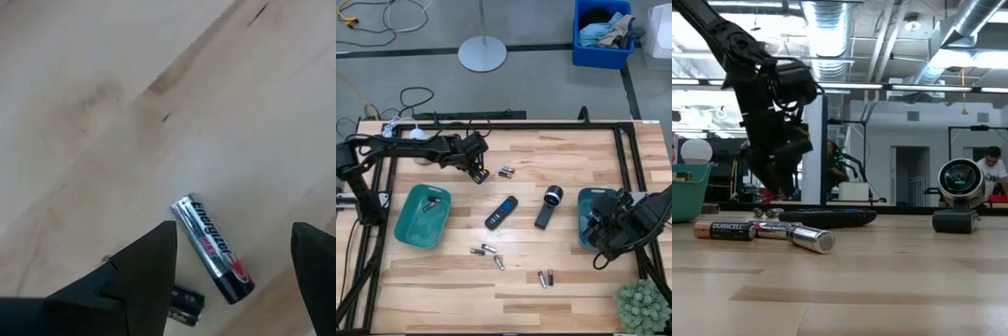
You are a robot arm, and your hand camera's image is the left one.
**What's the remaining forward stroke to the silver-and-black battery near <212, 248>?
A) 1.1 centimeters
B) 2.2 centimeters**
B)

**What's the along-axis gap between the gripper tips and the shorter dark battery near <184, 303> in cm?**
1.4 centimeters

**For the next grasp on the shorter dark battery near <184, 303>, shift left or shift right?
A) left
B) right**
A)

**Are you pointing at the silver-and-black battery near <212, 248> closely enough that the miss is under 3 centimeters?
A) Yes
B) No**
A)

